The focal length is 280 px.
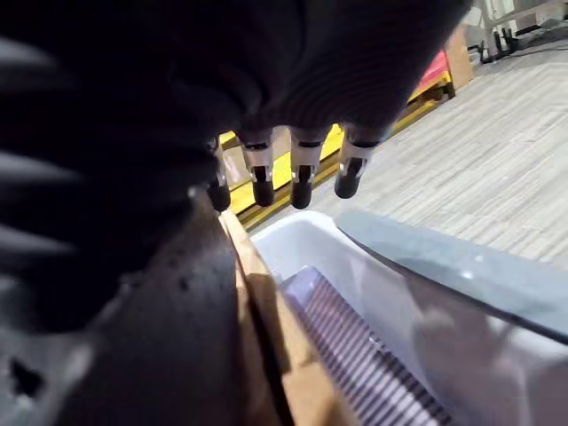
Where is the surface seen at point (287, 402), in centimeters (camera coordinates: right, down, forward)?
(0.8, 8.4, 13.3)

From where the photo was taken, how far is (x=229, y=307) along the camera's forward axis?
0.13m

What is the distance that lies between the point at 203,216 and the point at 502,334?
0.17 m

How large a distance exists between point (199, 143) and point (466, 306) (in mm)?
178

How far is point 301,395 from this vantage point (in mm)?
123

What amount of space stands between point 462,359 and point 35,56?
25.2 centimetres

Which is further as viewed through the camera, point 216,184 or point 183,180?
point 216,184

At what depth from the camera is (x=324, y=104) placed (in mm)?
126

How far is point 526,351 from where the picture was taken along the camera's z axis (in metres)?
0.14

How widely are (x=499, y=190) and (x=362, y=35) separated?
3.736 feet

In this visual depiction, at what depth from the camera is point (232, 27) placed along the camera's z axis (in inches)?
3.09

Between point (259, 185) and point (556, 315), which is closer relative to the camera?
point (556, 315)

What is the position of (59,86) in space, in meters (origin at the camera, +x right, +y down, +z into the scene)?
(-0.052, -0.035, 0.069)

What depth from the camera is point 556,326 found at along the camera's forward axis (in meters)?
0.13

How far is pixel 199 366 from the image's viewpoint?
4.36 inches

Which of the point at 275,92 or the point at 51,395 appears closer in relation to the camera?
the point at 51,395

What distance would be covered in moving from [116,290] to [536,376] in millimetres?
196

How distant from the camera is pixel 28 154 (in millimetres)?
72

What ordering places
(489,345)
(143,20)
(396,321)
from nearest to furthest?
(143,20), (489,345), (396,321)

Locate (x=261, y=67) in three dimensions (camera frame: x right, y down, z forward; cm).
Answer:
(-0.3, -5.3, 9.3)

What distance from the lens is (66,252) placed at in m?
0.08

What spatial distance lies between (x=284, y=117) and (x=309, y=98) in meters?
0.02

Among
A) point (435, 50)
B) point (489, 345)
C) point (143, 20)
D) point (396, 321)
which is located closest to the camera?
point (143, 20)
